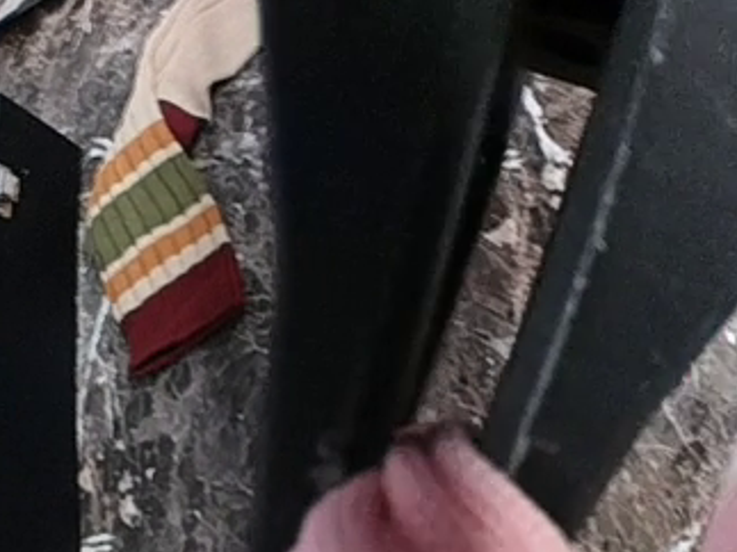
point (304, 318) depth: 2.1in
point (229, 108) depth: 16.9in
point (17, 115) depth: 16.1in
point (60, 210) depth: 16.8in
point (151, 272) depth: 15.7in
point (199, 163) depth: 16.6in
